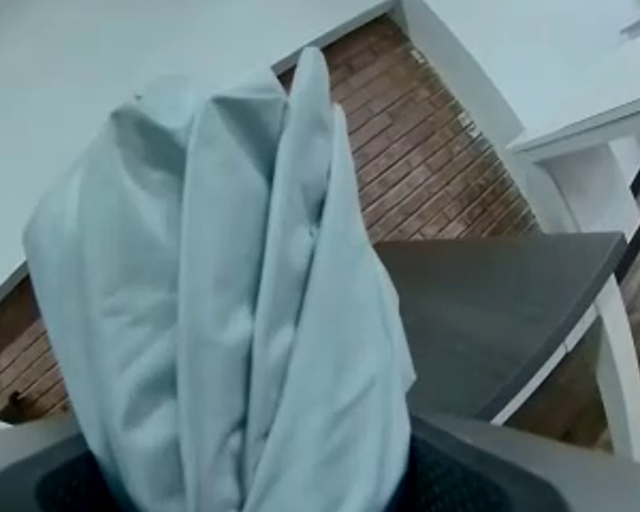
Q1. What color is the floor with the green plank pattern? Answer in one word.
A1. Brown

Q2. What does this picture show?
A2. A large piece of folded, pale blue fabric fills the middle of the view, with a dark-topped piece of furniture, white surfaces and a brown plank-patterned floor behind it.

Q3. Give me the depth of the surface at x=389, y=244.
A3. Approximately 101.3 centimeters

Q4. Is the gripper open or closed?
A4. Can't tell, the fabric hides it

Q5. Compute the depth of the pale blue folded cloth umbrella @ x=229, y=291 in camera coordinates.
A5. Approximately 7.2 centimeters

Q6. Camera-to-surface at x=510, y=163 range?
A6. Approximately 117.4 centimeters

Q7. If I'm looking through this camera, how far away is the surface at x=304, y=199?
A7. Approximately 8.2 centimeters

